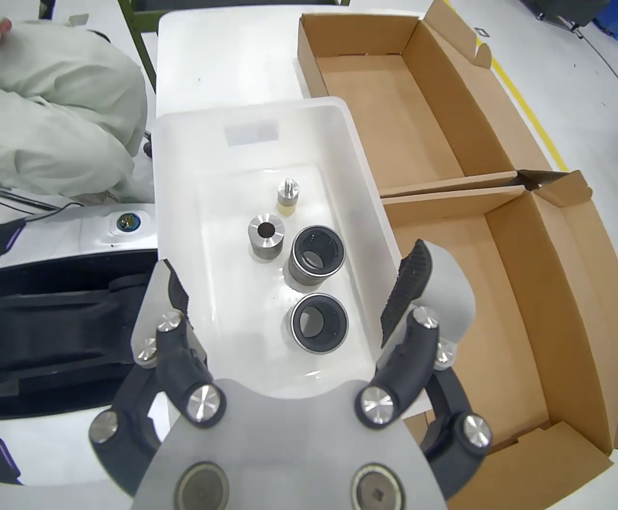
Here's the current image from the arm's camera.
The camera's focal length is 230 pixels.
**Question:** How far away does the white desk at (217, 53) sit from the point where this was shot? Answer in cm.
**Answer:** approximately 38.3 cm

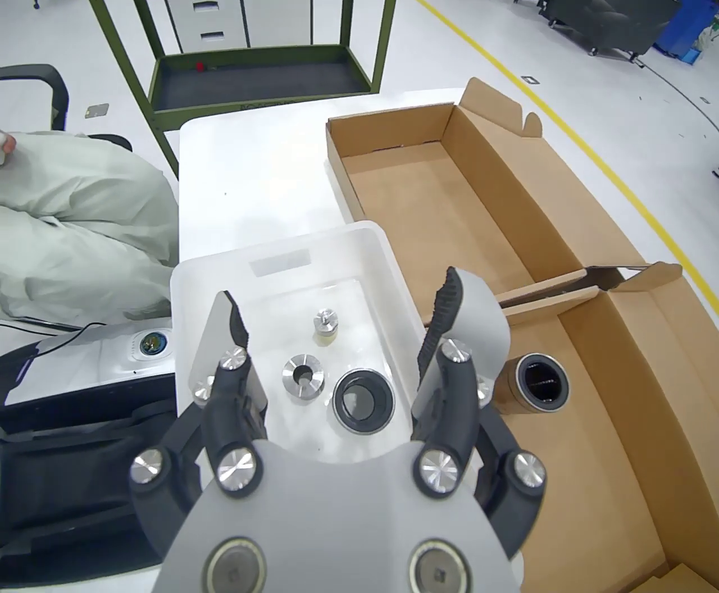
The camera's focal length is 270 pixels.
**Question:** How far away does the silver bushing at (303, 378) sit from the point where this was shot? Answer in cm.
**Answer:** approximately 25.4 cm

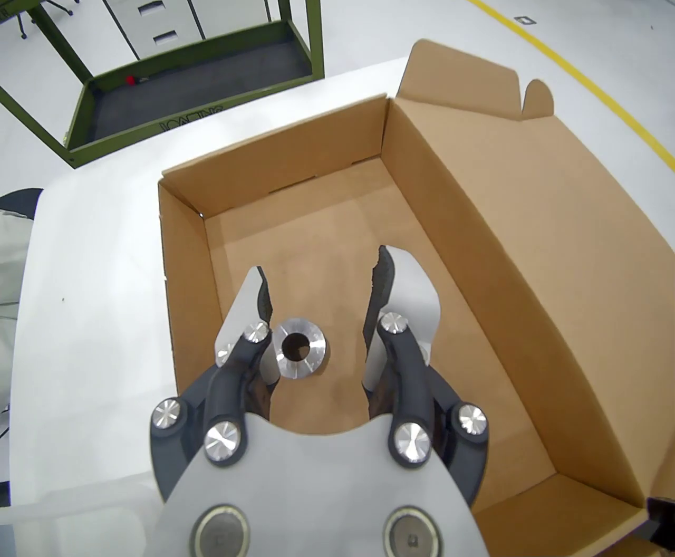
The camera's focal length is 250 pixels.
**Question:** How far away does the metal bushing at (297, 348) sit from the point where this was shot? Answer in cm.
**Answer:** approximately 16.7 cm

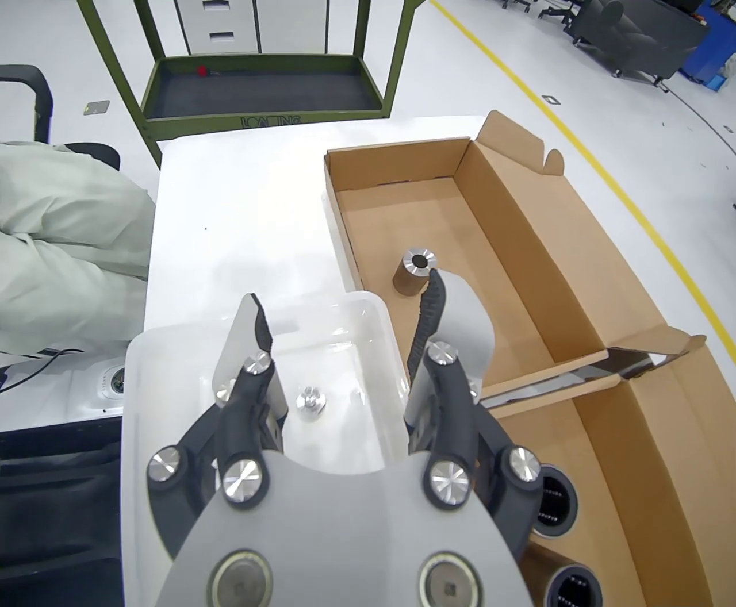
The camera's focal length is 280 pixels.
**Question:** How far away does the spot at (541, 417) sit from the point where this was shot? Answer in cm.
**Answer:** approximately 28.5 cm

